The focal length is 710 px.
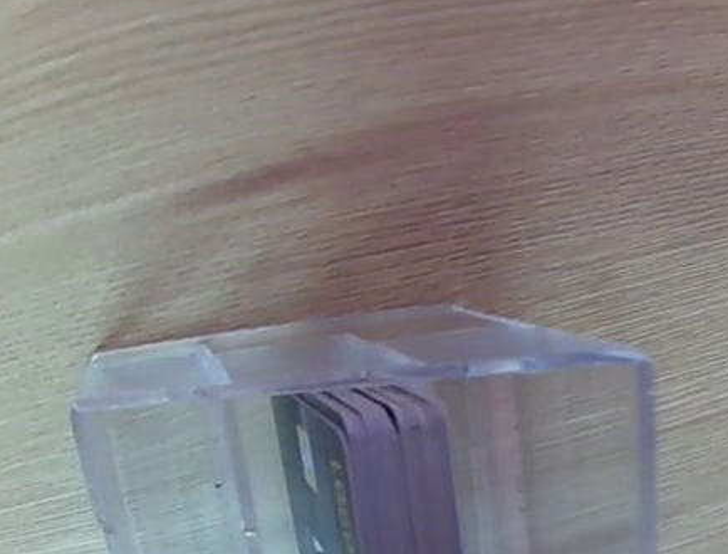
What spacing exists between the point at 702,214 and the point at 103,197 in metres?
0.15

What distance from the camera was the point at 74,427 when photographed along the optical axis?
6.34 inches

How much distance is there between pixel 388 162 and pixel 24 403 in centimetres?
11.2

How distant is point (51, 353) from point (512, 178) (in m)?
0.12

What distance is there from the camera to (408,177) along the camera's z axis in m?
0.16

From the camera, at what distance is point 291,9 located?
15.9 centimetres

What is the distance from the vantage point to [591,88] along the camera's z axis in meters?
0.16

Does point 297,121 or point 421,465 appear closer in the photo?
point 421,465

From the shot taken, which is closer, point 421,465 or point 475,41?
point 421,465

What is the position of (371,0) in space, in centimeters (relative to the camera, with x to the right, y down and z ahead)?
(0.0, -6.6, 15.8)

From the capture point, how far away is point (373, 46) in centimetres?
15.9

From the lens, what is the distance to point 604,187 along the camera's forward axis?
15.9 centimetres

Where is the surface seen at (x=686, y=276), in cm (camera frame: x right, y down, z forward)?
(7.8, -0.2, 15.9)

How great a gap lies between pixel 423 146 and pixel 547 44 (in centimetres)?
3.9

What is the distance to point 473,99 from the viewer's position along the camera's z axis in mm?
159

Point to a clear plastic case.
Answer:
[584,531]

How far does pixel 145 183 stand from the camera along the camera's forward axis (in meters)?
0.16
